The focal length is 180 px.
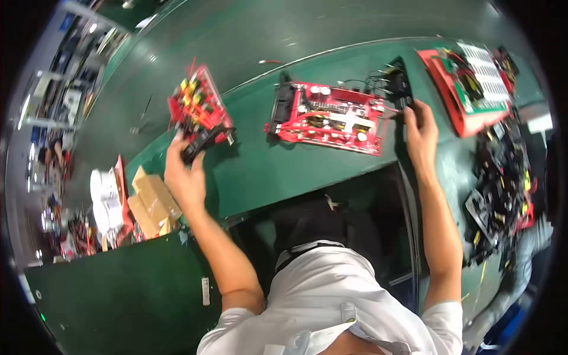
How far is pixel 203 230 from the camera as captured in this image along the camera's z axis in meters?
0.30

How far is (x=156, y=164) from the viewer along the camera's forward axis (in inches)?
17.30

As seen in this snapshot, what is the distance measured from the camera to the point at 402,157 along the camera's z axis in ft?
1.03

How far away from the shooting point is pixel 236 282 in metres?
0.32

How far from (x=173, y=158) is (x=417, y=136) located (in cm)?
43.0

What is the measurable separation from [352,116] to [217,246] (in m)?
0.36

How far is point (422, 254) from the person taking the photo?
0.938 ft

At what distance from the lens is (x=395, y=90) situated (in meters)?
0.29

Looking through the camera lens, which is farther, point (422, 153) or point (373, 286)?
point (373, 286)

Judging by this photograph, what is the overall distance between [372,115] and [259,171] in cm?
26.1

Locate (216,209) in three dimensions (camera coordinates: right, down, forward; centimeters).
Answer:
(-16.3, 7.6, 41.3)

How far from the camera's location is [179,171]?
27.8 cm

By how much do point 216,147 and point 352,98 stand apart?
32.8 centimetres

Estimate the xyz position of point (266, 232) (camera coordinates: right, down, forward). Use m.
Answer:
(-0.103, 0.318, 1.020)

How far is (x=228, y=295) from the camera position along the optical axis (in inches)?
12.15

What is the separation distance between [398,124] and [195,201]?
422mm

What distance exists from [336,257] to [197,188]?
34.5 cm

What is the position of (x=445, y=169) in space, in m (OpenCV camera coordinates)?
(0.361, -0.020, 0.285)

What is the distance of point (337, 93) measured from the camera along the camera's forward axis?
357 mm
